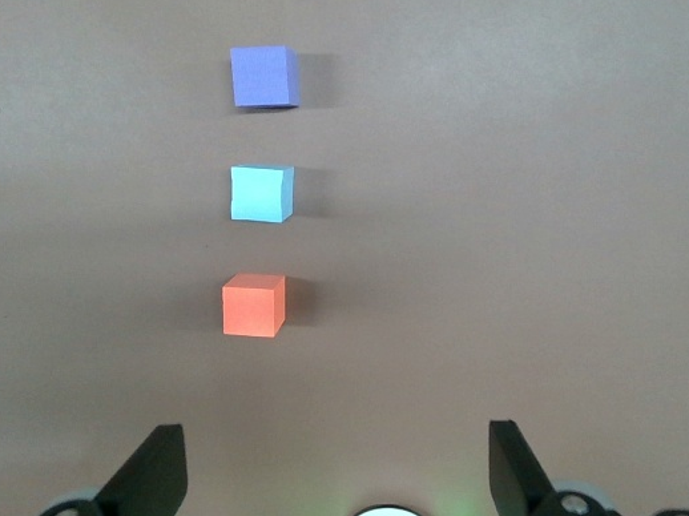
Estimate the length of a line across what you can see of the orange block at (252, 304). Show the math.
Physical size ≈ 7.7 cm
Edge pixels: (252, 335), (254, 274)
Size in pixels = √((254 − 252)² + (335 − 274)²) = 61 px
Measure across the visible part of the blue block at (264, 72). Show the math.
Physical size ≈ 6.1 cm
Edge pixels: (263, 47), (267, 107)
Size in pixels = √((267 − 263)² + (107 − 47)²) = 60 px
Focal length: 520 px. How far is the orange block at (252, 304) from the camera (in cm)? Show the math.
Depth = focal length × physical size ÷ size in pixels = 520 × 7.7 ÷ 61 = 65.6 cm
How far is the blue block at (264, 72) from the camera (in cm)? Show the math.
Depth = focal length × physical size ÷ size in pixels = 520 × 6.1 ÷ 60 = 52.9 cm
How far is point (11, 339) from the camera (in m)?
0.708
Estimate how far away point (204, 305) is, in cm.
67.8
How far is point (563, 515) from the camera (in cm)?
10.0
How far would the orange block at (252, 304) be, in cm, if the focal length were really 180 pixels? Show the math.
Depth = focal length × physical size ÷ size in pixels = 180 × 7.7 ÷ 61 = 22.7 cm
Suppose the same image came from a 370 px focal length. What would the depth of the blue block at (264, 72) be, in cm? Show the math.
Depth = focal length × physical size ÷ size in pixels = 370 × 6.1 ÷ 60 = 37.6 cm
